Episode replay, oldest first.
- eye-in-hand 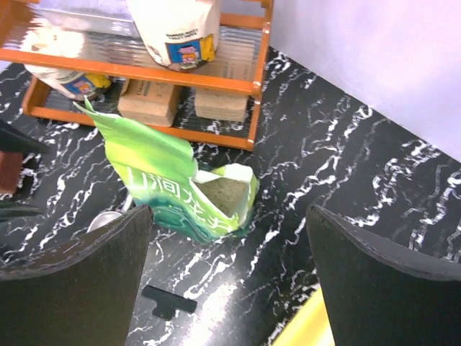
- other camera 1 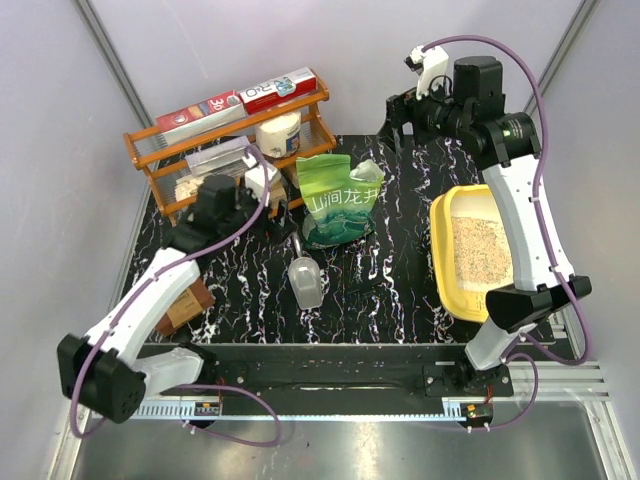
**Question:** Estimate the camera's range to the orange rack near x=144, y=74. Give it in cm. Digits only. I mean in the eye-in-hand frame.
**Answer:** 45.2

